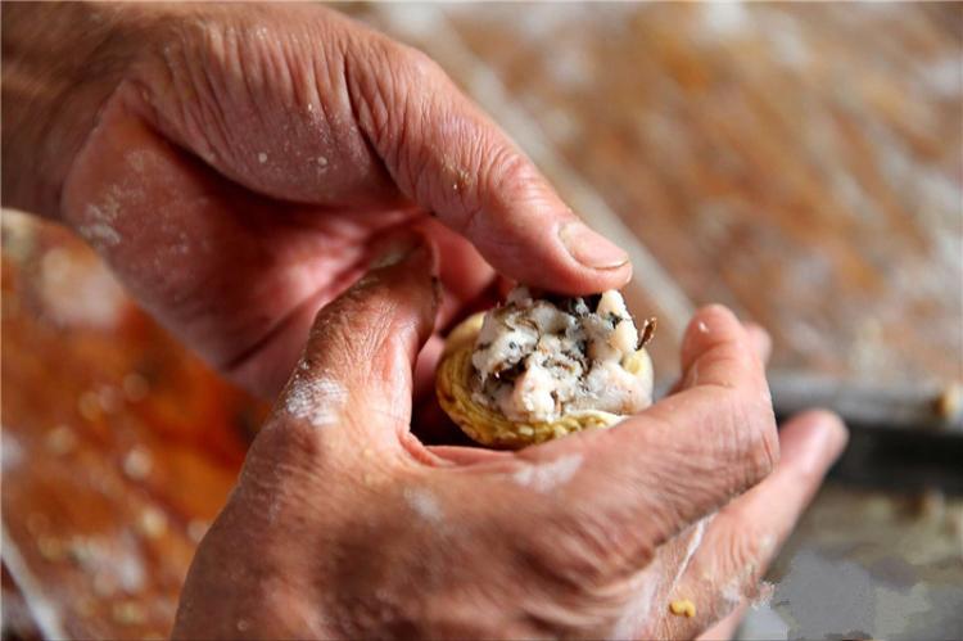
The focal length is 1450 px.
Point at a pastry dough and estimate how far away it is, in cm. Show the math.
Location: (494, 419)
Opposite edges: (435, 388), (649, 401)
Span in the image = sqrt((649 - 435)^2 + (401 - 388)^2) = 214 px
Actual span ≈ 4.2 cm
Depth = focal length * actual span / span in the image = 1450 * 4.2 / 214 = 28.5 cm
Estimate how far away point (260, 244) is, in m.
0.354
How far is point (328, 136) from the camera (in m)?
0.316
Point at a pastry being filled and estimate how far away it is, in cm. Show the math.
Location: (545, 369)
Opposite edges: (437, 389), (645, 351)
Span in the image = sqrt((645 - 437)^2 + (389 - 351)^2) = 211 px
Actual span ≈ 4.2 cm
Depth = focal length * actual span / span in the image = 1450 * 4.2 / 211 = 28.9 cm
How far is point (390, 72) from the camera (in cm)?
30.8
